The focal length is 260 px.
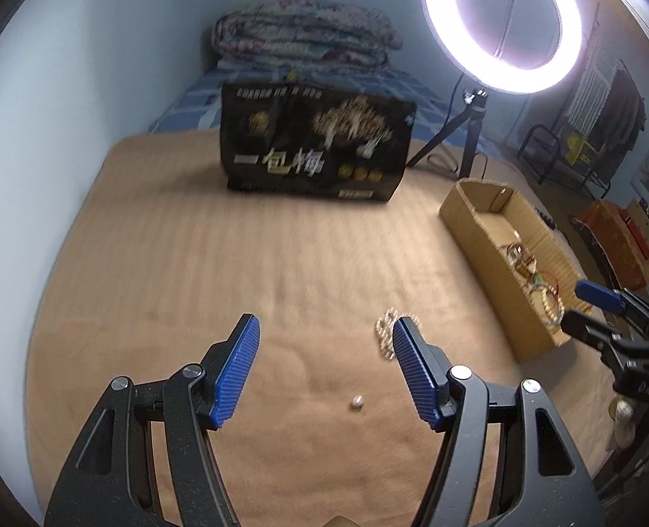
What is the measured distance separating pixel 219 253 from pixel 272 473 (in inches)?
8.84

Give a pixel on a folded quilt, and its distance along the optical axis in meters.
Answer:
[306, 37], 0.701 meters

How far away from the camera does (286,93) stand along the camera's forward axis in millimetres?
246

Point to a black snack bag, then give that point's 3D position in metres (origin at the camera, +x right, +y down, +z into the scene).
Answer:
(319, 147), at (-0.006, -0.141, 0.297)

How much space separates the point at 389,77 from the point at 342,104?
1.029 m

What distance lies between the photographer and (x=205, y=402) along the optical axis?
0.214 ft

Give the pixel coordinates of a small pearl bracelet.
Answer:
(387, 332)

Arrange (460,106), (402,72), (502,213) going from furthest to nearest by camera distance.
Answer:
(460,106)
(402,72)
(502,213)

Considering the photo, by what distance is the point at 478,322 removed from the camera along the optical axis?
264mm

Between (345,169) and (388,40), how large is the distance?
867 millimetres

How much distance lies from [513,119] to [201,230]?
2.355 meters

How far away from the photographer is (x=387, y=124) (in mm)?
279

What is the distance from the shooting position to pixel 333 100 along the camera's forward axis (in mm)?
254

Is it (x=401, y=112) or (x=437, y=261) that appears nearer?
(x=401, y=112)

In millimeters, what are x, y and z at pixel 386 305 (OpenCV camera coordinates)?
(64, 44, 263)

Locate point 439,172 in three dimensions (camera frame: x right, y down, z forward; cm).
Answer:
(22.1, -17.2, 44.6)

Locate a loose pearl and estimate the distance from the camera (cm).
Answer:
(357,402), 20.1 cm

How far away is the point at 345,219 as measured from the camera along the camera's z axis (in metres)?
0.327

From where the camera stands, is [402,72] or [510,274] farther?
[402,72]

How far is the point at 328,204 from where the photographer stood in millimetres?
339

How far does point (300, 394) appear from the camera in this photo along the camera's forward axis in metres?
0.201

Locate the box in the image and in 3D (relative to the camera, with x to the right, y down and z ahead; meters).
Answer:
[484,236], at (0.192, -0.030, 0.271)
